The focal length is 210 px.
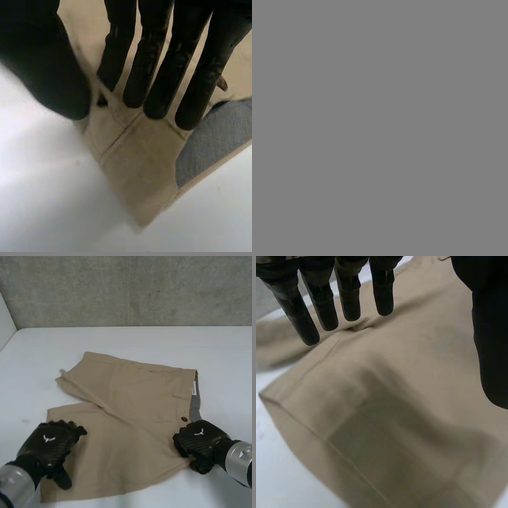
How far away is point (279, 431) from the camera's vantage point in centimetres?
22.9

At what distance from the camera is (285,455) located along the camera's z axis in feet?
0.683

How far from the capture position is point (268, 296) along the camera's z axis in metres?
0.680

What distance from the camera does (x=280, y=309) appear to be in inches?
27.49

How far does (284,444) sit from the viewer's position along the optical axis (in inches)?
8.52
